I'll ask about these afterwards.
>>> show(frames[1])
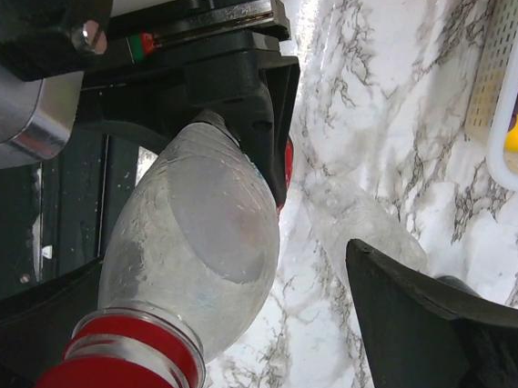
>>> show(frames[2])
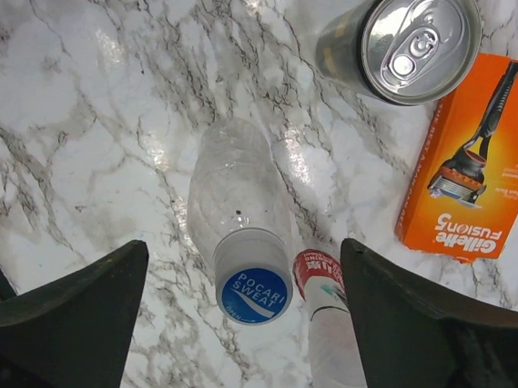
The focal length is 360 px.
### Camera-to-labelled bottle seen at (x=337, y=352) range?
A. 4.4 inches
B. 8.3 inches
B.

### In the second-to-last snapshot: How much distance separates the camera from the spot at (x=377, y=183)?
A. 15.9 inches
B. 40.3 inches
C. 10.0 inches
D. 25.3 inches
A.

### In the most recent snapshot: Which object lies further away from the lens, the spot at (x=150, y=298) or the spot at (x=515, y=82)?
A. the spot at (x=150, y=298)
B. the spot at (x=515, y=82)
A.

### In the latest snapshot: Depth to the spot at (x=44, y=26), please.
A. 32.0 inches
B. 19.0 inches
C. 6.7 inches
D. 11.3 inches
D.

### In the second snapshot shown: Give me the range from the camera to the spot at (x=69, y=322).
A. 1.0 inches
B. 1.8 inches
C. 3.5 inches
C.

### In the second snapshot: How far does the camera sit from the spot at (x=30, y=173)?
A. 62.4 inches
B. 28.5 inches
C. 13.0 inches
C.

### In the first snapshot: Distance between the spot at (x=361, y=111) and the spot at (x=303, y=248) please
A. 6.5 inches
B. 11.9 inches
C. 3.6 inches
A.

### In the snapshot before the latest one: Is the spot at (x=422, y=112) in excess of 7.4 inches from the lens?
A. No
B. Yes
B.

